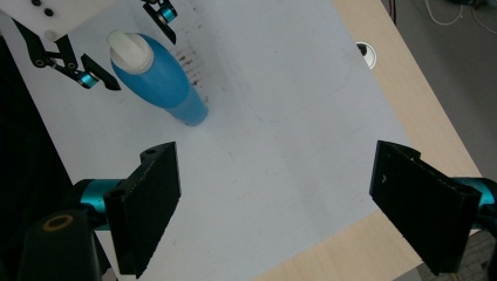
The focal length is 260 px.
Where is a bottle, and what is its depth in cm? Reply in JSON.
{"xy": [147, 68], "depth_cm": 22.4}
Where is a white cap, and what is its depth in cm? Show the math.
Pixel: (131, 53)
Edge pixels: (121, 67), (137, 35)
Size in pixels = √((137 - 121)² + (67 - 35)²) = 36 px
Physical size ≈ 3.1 cm
Distance = focal length × physical size / size in pixels = 260 × 3.1 / 36 = 22.4 cm
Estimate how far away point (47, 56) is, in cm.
21.7
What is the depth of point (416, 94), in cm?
43.2
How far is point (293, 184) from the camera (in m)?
0.40
